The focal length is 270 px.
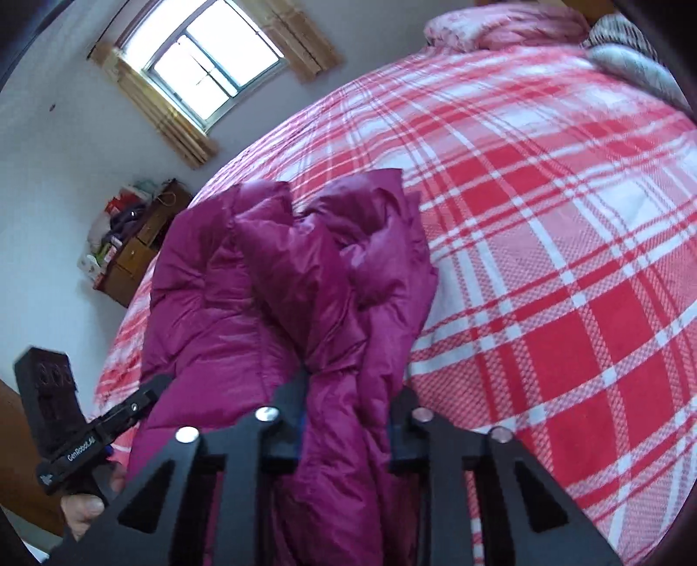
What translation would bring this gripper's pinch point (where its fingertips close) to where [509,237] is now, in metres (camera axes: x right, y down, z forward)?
(0.098, -0.071, 0.001)

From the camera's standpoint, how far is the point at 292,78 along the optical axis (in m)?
1.51

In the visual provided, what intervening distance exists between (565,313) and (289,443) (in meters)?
0.13

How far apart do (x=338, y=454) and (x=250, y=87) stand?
7.852 feet

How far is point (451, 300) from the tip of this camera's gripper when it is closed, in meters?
0.07

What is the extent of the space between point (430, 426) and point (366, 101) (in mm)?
649

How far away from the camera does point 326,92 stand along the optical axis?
160.0 cm

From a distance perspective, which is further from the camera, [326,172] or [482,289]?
[326,172]

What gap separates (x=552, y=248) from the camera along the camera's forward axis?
109mm

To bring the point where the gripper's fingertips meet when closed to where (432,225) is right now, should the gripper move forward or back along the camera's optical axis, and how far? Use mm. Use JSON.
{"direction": "forward", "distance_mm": 44}

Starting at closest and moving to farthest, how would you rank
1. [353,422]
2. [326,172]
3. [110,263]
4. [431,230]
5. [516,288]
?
1. [353,422]
2. [516,288]
3. [431,230]
4. [326,172]
5. [110,263]

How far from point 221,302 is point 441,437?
5.39 inches

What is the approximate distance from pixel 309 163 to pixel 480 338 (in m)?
0.39

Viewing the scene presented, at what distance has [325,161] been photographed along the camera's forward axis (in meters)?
0.36

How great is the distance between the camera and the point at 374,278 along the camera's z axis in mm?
118

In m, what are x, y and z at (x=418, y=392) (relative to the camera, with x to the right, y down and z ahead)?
(0.037, 0.045, 0.115)

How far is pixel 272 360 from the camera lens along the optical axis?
0.13 m

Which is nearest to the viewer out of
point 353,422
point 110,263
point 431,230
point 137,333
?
point 353,422

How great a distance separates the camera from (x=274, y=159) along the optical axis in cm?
57.5

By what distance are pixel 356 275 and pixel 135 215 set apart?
243.9 centimetres

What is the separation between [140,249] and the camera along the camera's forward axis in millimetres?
1656

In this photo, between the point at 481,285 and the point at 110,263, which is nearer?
the point at 481,285

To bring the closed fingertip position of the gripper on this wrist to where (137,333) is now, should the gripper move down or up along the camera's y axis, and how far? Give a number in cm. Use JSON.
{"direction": "down", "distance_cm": 5.0}

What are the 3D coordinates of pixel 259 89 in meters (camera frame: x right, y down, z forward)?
(-0.629, -1.649, 1.572)

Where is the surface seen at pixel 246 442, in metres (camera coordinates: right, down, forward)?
(-0.027, 0.042, 0.065)

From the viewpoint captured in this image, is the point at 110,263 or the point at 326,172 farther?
the point at 110,263

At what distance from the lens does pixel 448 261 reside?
148mm
